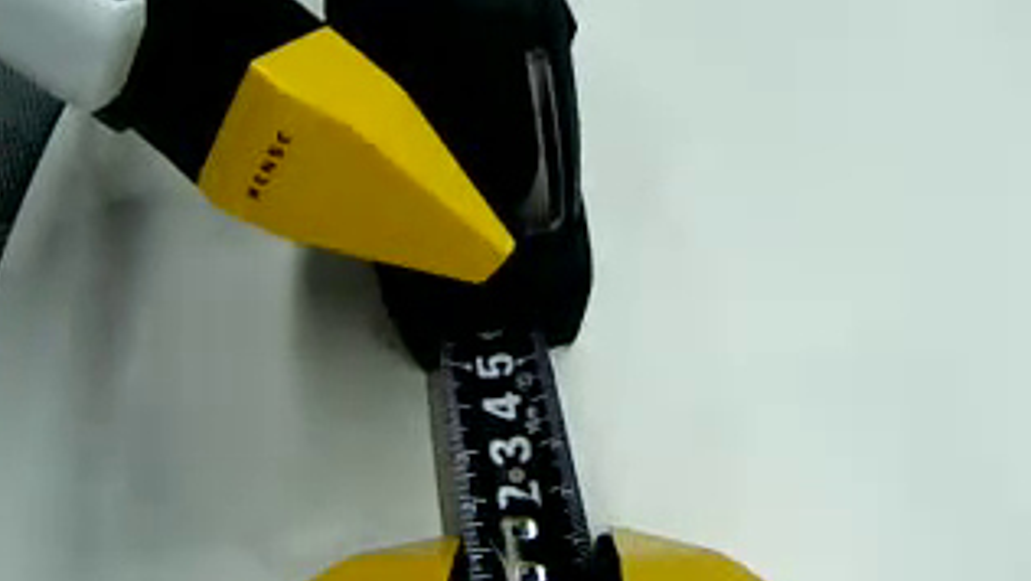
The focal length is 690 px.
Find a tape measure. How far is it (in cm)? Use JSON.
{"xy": [497, 416], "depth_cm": 13.2}
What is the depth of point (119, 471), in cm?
13.7
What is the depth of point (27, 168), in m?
0.23
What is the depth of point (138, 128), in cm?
10.2
